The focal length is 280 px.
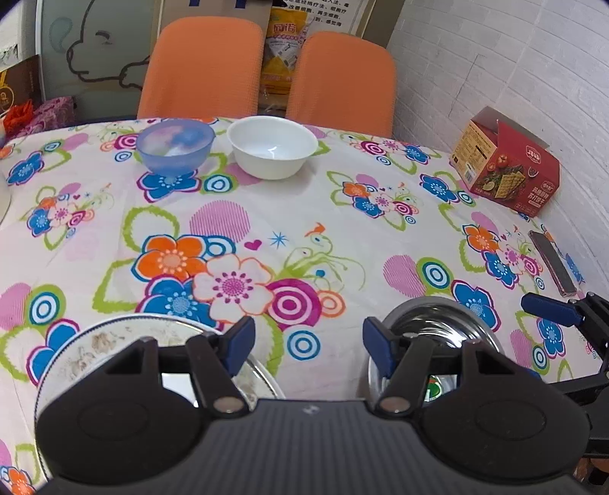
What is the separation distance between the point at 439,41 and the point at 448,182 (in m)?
0.755

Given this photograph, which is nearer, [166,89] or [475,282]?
[475,282]

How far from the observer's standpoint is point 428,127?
92.5 centimetres

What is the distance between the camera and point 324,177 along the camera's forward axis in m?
0.387

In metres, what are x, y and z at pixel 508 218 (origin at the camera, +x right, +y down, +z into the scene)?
(0.398, -0.071, 0.482)

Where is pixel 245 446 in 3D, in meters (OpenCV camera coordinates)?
(-0.014, 0.038, 0.045)

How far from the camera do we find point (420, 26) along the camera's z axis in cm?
84.7

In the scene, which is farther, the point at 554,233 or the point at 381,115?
the point at 381,115

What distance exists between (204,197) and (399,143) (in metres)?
0.424

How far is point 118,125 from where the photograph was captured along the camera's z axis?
365 mm

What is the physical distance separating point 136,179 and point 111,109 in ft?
4.366

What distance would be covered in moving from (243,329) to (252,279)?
131 millimetres

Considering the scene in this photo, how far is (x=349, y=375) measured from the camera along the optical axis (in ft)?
0.717

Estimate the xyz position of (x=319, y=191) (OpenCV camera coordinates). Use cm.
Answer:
(0.6, -8.0, 36.2)

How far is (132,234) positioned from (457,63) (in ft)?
3.407

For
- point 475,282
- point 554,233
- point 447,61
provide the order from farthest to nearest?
point 447,61 > point 554,233 > point 475,282

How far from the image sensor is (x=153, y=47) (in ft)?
2.860

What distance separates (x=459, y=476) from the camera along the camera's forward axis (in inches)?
1.38

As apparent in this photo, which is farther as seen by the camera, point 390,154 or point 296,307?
point 390,154

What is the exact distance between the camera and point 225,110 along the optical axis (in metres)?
0.752

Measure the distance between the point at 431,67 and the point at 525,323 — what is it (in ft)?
3.228

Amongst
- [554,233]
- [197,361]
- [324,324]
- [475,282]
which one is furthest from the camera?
[554,233]

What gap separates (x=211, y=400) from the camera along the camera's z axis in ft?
0.197
